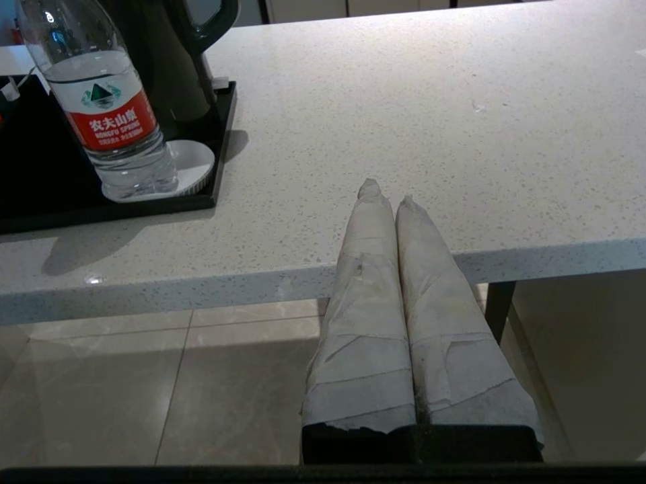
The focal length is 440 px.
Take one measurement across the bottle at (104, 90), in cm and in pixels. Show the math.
Actual span ≈ 5.8 cm
Endpoints: (64, 110), (137, 74)
Span in the image = √((137 − 64)² + (110 − 74)²) = 81 px
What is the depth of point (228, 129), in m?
0.442
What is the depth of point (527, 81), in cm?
46.9
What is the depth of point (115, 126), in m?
0.320
